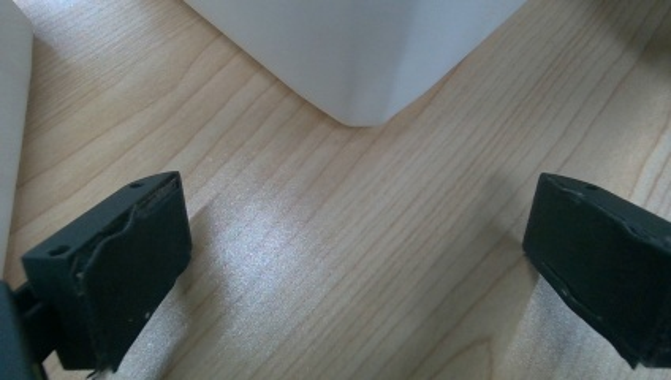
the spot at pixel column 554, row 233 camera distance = 8 centimetres
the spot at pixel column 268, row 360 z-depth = 9 centimetres
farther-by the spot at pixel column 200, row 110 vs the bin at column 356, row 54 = 4 centimetres
